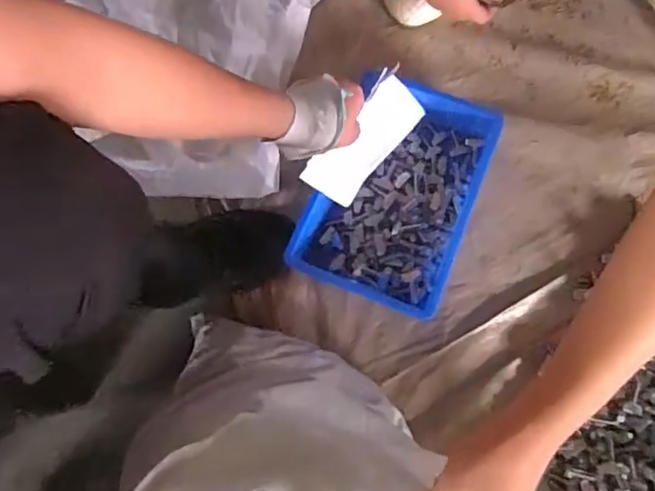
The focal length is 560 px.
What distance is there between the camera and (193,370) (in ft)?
1.976

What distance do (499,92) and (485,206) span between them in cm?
15.2

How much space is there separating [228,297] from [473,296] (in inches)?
11.34

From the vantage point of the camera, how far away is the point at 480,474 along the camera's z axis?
349 millimetres

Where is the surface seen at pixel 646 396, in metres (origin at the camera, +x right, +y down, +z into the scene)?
(0.340, 0.160, 0.574)

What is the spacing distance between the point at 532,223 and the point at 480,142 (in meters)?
0.117

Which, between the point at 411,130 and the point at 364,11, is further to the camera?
the point at 364,11

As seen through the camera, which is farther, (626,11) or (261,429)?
(626,11)

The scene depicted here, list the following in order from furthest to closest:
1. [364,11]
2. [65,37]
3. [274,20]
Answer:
[364,11] → [274,20] → [65,37]

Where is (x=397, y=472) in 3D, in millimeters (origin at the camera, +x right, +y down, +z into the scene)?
(54, 165, 429)

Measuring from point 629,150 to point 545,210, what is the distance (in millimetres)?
127

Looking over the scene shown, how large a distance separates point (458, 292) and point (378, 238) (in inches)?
4.52

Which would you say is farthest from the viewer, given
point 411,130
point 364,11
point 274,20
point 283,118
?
point 364,11

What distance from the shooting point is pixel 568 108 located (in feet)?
2.173

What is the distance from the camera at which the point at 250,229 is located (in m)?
0.688

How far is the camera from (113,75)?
35.6 cm

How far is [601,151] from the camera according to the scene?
25.30 inches

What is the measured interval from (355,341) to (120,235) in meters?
0.296

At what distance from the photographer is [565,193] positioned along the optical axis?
2.128ft

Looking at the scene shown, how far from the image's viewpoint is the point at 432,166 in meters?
0.663

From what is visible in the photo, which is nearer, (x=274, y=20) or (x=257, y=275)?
(x=274, y=20)

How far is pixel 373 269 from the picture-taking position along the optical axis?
0.643m

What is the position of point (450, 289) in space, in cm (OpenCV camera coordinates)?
(14.7, 5.0, 65.2)
